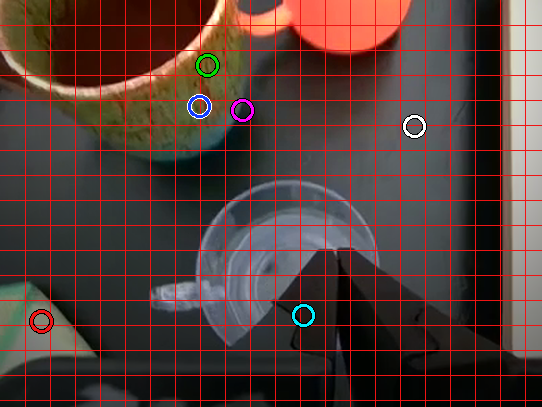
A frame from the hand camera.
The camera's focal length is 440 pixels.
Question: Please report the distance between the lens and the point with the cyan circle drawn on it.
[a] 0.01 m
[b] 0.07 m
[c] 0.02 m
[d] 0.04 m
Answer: [b] 0.07 m

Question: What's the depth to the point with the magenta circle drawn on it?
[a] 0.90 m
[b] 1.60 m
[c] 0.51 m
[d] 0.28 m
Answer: [d] 0.28 m

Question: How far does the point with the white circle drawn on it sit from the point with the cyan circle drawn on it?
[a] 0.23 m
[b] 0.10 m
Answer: [a] 0.23 m

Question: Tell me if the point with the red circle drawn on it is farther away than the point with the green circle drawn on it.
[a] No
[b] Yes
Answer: [b] Yes

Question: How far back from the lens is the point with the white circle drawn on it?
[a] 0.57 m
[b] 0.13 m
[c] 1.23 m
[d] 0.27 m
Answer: [d] 0.27 m

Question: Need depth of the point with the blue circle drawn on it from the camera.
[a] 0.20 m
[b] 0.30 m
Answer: [a] 0.20 m

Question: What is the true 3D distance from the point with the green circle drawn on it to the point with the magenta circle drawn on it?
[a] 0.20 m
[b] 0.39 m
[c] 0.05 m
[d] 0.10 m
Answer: [d] 0.10 m

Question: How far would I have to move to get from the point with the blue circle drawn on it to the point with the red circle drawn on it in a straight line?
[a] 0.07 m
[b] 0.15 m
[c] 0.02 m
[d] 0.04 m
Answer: [b] 0.15 m

